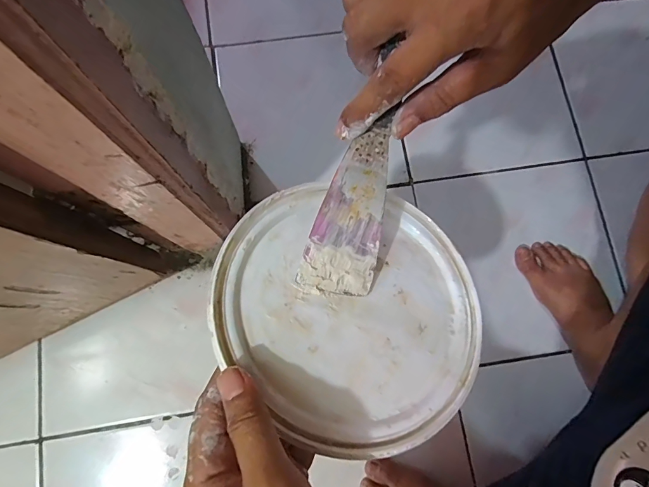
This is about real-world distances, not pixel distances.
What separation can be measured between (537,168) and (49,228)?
687 millimetres

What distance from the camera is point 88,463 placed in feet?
1.77

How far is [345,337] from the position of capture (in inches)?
9.64

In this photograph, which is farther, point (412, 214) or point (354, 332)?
point (412, 214)

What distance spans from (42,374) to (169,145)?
49.1cm

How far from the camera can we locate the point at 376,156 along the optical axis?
234 mm

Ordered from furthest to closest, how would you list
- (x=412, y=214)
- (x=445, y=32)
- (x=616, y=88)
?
(x=616, y=88)
(x=412, y=214)
(x=445, y=32)

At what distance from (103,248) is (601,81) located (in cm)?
83.4

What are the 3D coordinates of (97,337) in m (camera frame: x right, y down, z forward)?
(-0.337, 0.139, 0.569)

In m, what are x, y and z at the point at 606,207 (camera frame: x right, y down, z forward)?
(0.469, -0.060, 0.638)

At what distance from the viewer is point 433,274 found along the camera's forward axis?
0.28 meters

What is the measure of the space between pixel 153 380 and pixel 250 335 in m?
0.42

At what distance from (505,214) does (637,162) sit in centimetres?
24.3

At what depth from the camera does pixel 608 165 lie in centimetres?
65.1

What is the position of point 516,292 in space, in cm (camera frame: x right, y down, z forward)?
(30.9, 7.8, 61.7)

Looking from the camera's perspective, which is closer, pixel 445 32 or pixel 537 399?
pixel 445 32

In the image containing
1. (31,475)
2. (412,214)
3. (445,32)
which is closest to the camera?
(445,32)

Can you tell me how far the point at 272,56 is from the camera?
2.227 feet

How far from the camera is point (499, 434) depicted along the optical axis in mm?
587

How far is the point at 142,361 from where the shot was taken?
57.1 centimetres

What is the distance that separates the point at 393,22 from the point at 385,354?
18.9cm

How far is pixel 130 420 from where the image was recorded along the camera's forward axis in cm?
55.5
